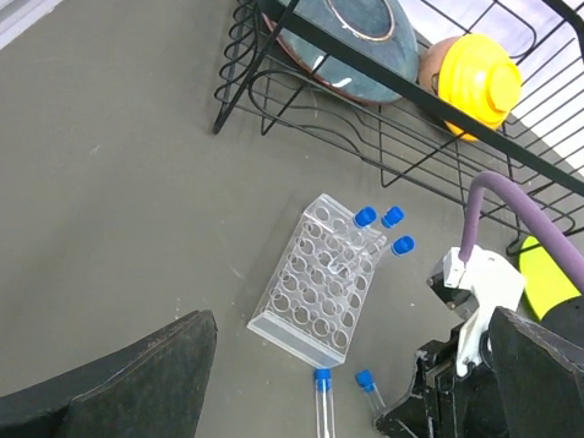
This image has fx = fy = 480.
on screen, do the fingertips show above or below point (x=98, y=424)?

above

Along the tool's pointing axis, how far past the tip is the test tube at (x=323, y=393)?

around 8.6 centimetres

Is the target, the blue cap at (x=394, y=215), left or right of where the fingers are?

right

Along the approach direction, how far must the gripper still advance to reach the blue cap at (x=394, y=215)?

around 19.6 centimetres

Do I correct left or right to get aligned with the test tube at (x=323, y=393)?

left

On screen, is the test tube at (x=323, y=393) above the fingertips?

no

